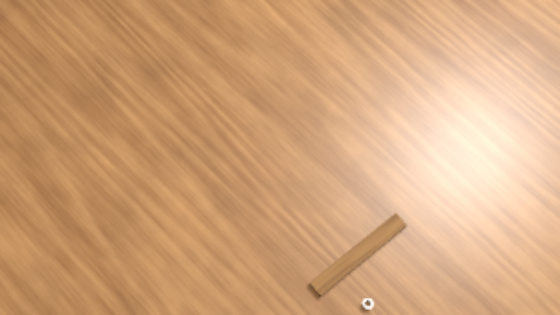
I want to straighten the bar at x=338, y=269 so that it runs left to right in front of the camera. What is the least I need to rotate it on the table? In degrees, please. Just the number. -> 40
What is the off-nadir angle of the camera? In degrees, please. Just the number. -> 24
